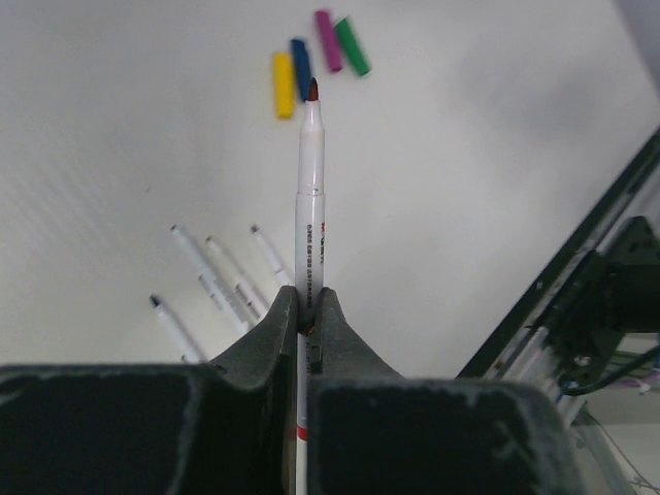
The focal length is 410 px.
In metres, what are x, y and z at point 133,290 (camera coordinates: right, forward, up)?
(-0.109, 0.224, -0.022)

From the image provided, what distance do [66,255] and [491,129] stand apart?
1.106ft

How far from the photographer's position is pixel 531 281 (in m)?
0.36

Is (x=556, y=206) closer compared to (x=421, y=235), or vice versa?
(x=421, y=235)

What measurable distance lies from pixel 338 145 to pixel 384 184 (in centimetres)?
4.5

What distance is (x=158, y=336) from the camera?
22.7 cm

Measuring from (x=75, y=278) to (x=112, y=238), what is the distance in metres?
0.03

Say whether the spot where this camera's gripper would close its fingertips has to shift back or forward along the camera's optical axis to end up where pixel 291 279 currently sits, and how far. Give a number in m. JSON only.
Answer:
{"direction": "forward", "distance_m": 0.109}

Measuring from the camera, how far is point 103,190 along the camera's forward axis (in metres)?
0.22

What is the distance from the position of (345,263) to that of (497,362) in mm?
171

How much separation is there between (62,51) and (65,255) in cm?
11.3

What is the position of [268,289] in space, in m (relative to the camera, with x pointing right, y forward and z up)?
(-0.038, 0.257, -0.025)

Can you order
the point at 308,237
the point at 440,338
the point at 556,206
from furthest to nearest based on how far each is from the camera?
the point at 556,206 > the point at 440,338 > the point at 308,237

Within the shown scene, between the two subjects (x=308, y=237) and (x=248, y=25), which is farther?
(x=248, y=25)

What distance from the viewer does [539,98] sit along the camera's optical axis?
0.39 m

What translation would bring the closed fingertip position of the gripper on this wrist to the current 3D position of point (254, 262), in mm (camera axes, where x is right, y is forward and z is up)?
(-48, 106, 11)

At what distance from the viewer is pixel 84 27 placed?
8.86 inches

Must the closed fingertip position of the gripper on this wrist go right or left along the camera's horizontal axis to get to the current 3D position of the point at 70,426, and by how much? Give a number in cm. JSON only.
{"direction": "left", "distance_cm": 2.2}

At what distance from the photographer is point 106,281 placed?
219mm

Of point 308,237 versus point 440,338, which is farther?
point 440,338

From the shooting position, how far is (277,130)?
270mm

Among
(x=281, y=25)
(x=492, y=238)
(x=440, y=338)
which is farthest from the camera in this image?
(x=492, y=238)

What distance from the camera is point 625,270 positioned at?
38.5 cm

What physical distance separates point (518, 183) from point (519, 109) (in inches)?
2.80

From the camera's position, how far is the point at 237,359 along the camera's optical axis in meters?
0.08

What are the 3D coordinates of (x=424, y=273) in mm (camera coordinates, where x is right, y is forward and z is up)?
(74, 312, -18)

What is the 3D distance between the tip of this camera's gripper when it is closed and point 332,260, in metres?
0.13
